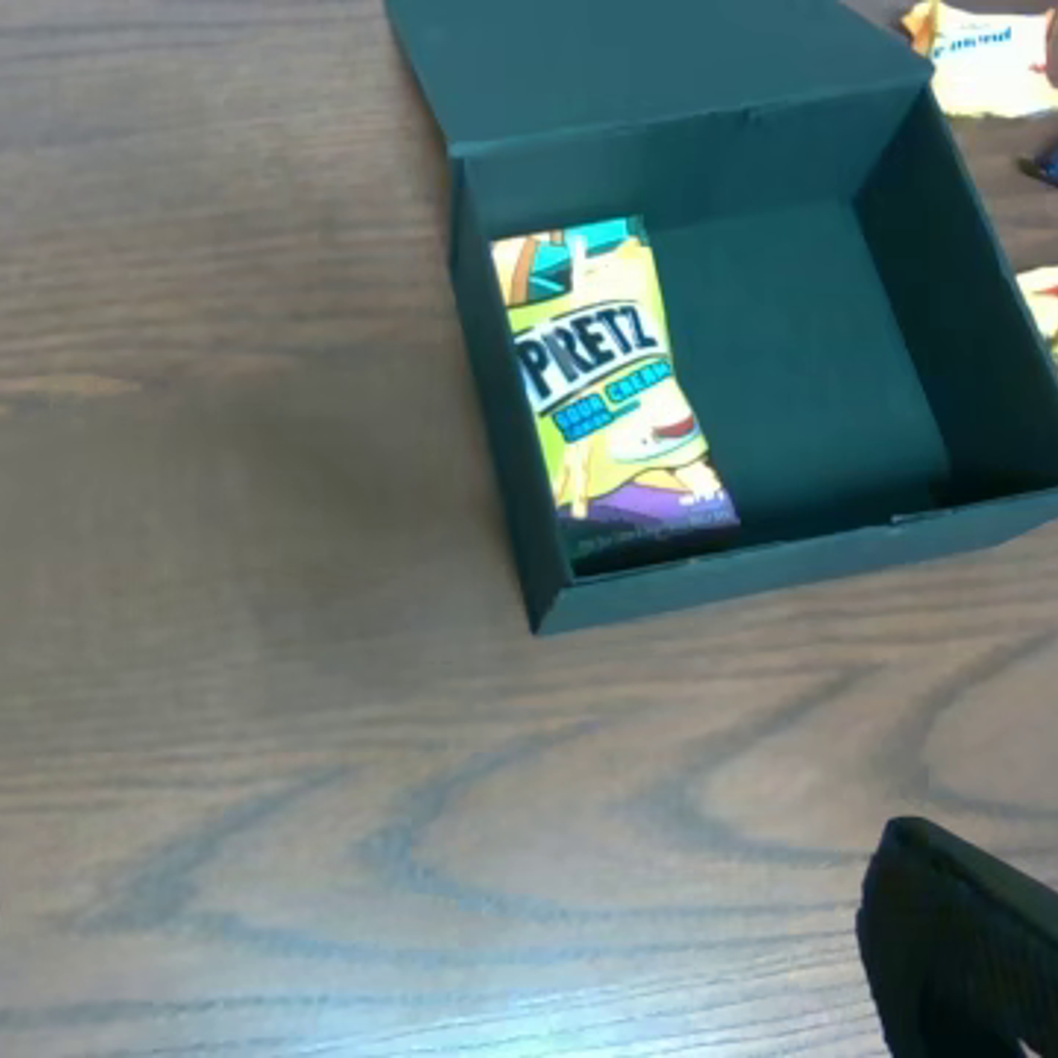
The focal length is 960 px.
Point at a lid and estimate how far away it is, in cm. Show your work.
Location: (539, 69)
Endpoints: (418, 77), (927, 77)
Apparent span = 927 − 418 = 509 px
Physical span ≈ 20.8 cm
Depth = focal length × physical span / apparent span = 960 × 20.8 / 509 = 39.2 cm
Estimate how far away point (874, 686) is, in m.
0.39
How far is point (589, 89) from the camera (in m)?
0.39
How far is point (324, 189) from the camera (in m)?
0.46
